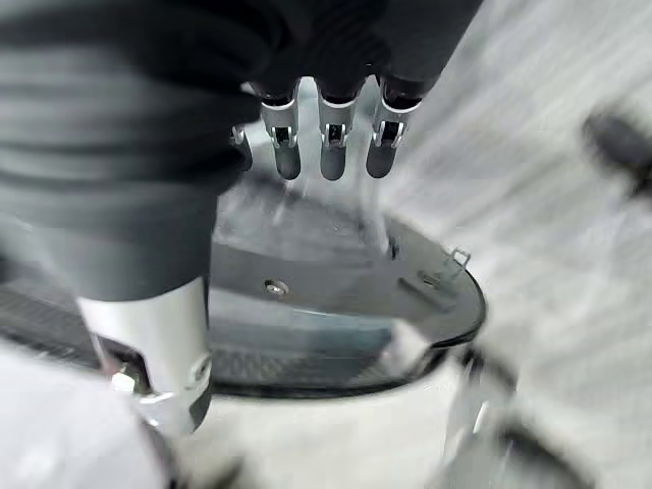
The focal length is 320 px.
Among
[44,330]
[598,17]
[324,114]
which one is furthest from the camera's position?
[598,17]

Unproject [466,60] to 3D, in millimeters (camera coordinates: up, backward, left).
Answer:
(330, -532, -257)

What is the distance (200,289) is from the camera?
2.56 inches

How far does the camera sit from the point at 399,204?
62.5 centimetres

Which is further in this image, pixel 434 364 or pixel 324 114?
pixel 434 364

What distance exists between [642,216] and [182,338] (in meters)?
0.63

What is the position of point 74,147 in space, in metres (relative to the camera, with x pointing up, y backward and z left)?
(0.015, -0.043, 0.031)

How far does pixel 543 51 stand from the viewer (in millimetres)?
479

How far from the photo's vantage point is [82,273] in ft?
0.17

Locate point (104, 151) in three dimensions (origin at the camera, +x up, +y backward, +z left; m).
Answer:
(0.015, -0.043, 0.028)

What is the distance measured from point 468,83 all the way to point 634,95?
0.726 feet

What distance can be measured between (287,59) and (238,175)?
0.03m

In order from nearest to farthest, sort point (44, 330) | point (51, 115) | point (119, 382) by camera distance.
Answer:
point (51, 115)
point (119, 382)
point (44, 330)

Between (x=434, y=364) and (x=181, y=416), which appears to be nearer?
(x=181, y=416)

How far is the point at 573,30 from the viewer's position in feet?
1.50

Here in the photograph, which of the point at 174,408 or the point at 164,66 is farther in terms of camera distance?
the point at 174,408

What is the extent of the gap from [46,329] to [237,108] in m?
0.20

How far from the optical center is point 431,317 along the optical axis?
0.18 metres

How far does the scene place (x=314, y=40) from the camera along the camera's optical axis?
0.06 meters

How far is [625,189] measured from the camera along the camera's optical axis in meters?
0.45

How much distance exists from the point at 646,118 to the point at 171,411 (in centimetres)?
64.5

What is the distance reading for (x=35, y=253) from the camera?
198mm
